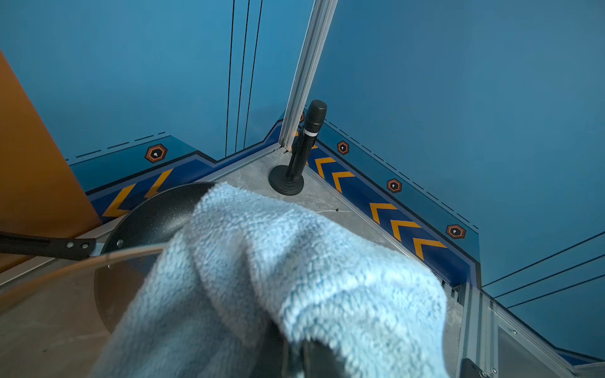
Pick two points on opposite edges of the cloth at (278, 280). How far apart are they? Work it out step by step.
True span ≈ 13.4 cm
Opposite edges: (145, 280), (438, 280)
Apparent span = 438 - 145 = 293 px
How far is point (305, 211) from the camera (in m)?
0.100
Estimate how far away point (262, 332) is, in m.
0.081
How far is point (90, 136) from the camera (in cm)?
35.6
